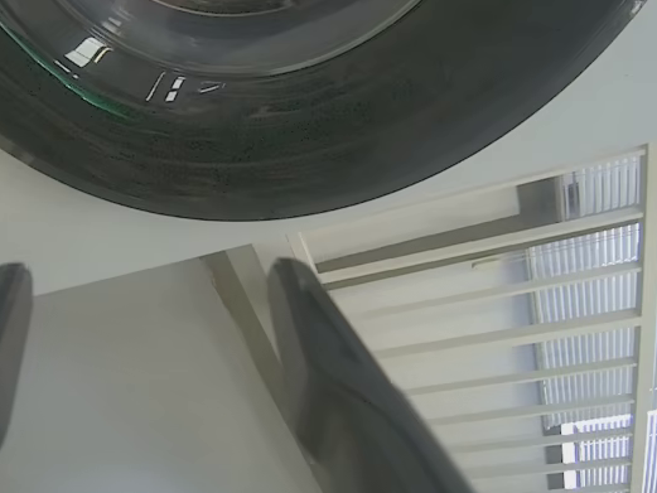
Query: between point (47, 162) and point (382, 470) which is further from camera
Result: point (47, 162)
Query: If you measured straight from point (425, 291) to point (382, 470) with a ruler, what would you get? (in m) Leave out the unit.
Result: 1.878
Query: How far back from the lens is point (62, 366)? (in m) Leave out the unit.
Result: 0.860
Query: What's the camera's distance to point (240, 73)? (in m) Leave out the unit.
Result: 0.408
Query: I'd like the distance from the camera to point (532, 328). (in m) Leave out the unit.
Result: 1.914
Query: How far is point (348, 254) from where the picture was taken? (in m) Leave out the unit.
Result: 1.858
